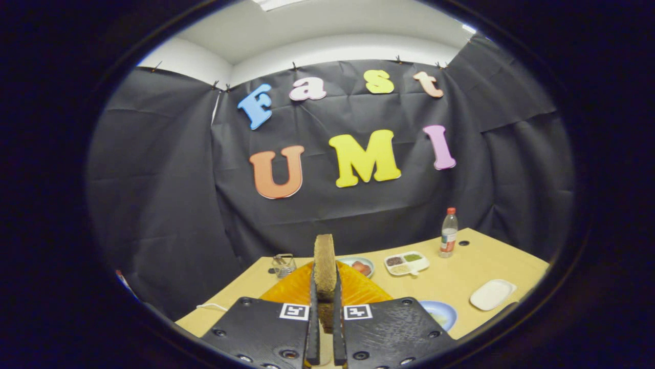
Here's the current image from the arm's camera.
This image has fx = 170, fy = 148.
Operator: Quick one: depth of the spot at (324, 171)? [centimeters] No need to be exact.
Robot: The spot at (324, 171) sits about 85 centimeters away.
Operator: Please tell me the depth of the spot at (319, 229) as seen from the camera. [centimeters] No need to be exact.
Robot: Roughly 83 centimeters from the viewpoint.
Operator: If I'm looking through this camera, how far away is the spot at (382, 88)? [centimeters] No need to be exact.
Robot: Its depth is about 82 centimeters.
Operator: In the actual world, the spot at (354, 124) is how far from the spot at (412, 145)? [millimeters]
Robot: It's about 351 millimeters.
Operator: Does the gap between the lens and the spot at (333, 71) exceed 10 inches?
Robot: yep
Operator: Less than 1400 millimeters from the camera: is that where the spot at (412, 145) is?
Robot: yep
